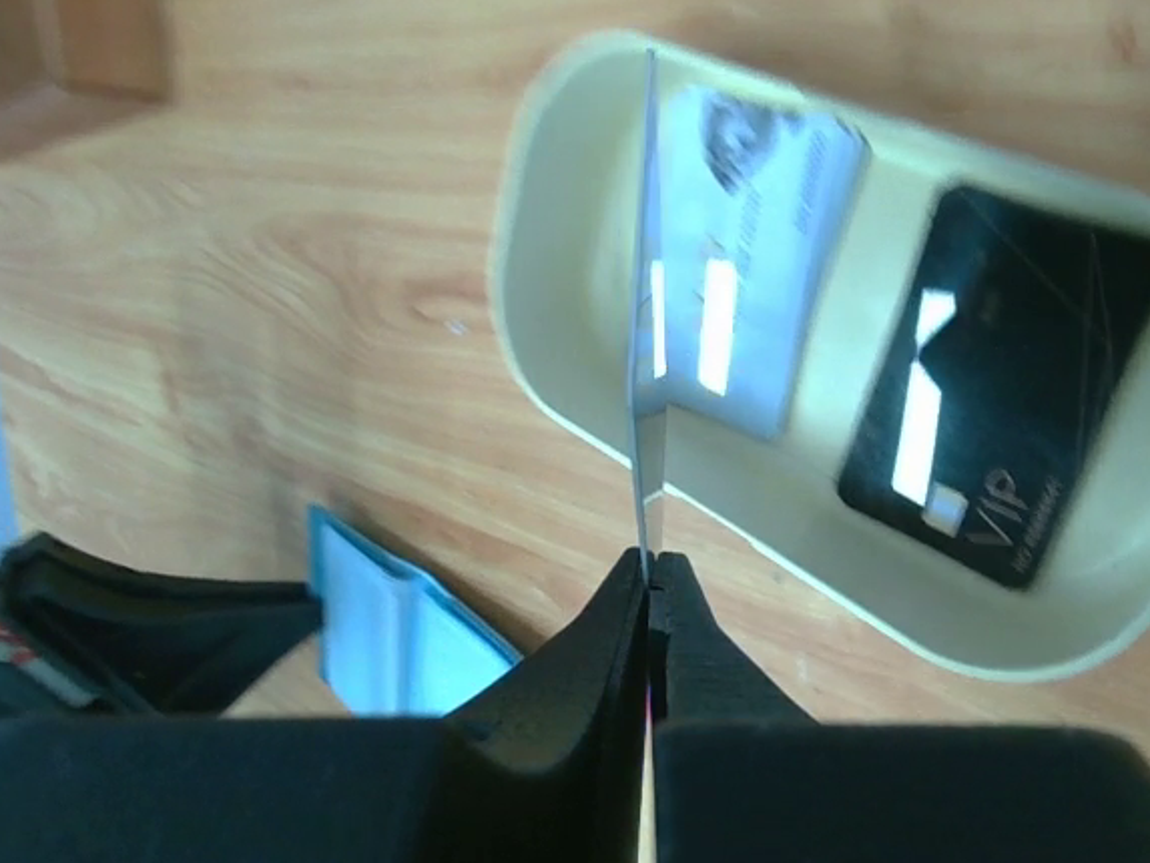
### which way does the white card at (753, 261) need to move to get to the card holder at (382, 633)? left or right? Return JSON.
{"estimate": "left"}

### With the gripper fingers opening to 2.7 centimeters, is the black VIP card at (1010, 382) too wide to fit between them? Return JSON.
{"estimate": true}

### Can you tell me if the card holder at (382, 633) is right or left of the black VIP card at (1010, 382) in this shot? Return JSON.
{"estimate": "left"}

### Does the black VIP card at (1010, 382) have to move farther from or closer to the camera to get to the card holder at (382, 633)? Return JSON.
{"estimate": "farther"}

